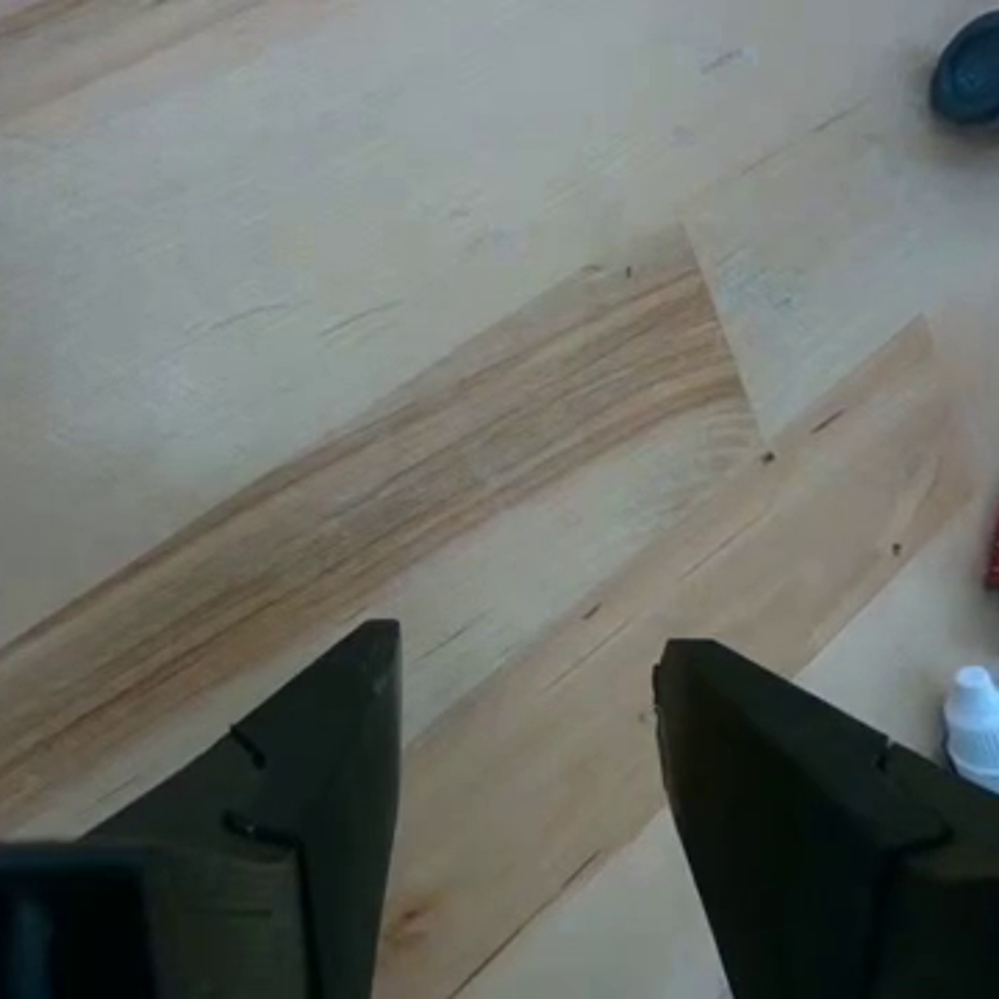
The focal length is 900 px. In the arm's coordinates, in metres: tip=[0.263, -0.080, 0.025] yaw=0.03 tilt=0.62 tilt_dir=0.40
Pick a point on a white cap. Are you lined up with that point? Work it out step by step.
White cap: pixel (994, 736)
Going straight down, the gripper lands at: (442, 625)
Offset right in the picture ~ 0.117 m
Offset up in the picture ~ -0.037 m
Picture right, in the arm's axes = (cos(yaw), sin(yaw)) = (cos(0.03), sin(0.03)) = (1.000, 0.030)
Picture up, in the arm's axes = (-sin(yaw), cos(yaw)) = (-0.030, 1.000)
Move = offset right * picture right + offset up * picture up = 0.117 * (1.000, 0.030) + (-0.037) * (-0.030, 1.000) = (0.118, -0.033) m
Goal = tip + move = (0.263, -0.080) + (0.118, -0.033) = (0.381, -0.113) m
Length of the move = sqrt(0.118**2 + (-0.033)**2) = 0.123 m
Lined up (within 0.02 m)? 0.123 >= 0.02, so no
